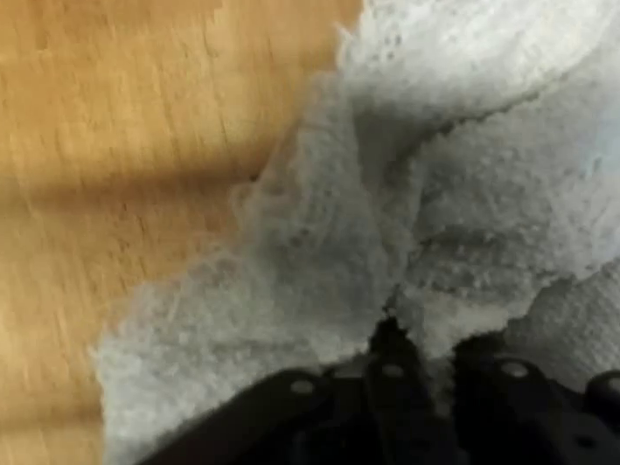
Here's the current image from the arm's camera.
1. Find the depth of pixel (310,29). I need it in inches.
11 inches
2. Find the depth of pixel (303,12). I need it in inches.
11 inches
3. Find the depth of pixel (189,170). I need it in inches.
10 inches
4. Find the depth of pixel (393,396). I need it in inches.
5 inches
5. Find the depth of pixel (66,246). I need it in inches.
10 inches
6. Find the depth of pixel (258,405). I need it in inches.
4 inches
